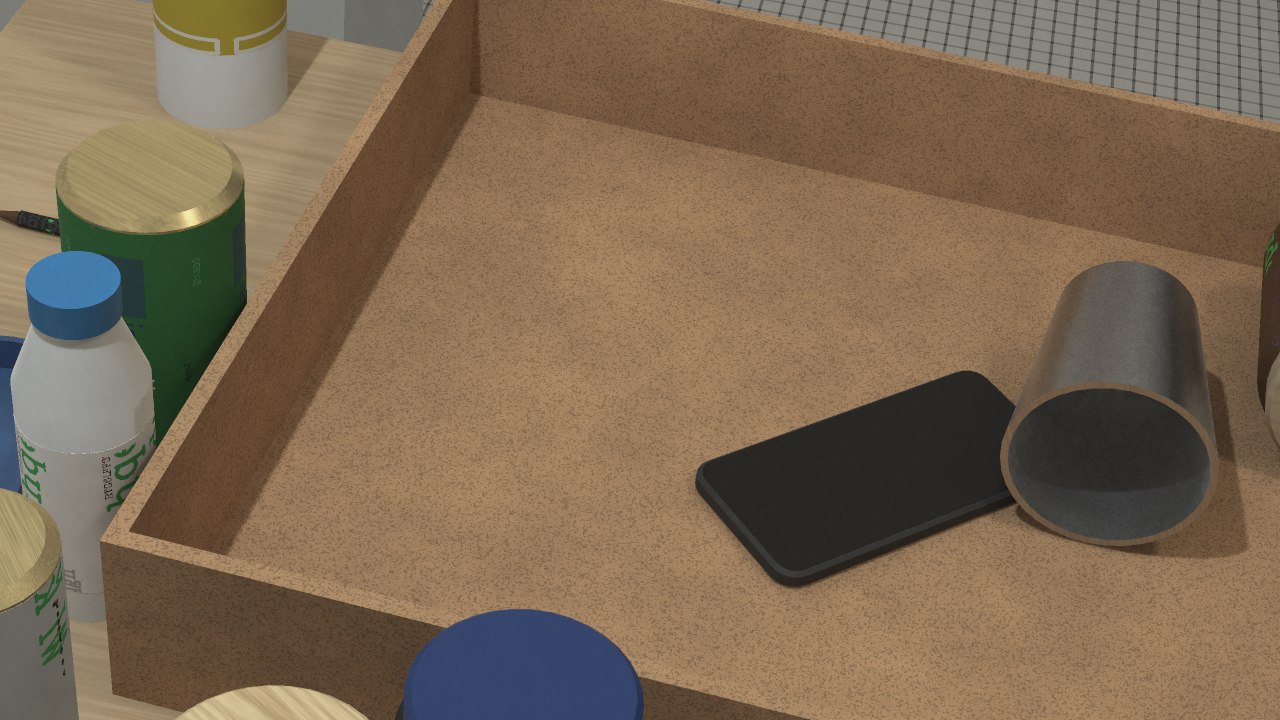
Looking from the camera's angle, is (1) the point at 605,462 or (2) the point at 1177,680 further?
(1) the point at 605,462

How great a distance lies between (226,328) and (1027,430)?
1.018ft

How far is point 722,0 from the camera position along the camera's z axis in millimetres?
2582

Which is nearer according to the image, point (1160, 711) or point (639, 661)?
point (639, 661)

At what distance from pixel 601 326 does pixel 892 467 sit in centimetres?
14.2

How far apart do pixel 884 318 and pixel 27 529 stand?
0.433 m

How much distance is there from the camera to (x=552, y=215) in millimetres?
1003

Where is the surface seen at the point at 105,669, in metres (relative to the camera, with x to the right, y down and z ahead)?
(-0.186, 0.108, 0.785)

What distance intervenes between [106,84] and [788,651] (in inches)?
17.66

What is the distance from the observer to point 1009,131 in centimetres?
101.2

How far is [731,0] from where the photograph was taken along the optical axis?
258.4cm

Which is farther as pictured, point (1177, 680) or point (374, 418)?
point (374, 418)

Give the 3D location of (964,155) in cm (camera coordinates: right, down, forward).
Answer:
(14.7, -9.3, 102.5)

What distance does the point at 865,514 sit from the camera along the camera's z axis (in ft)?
2.837

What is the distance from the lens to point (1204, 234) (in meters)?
1.021

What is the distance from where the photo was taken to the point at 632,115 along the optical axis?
41.56 inches

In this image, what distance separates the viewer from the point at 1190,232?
1022 mm

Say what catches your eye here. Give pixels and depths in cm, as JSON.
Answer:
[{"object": "bottle", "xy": [81, 412], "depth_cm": 73.8}, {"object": "phone", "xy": [865, 478], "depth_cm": 88.0}]
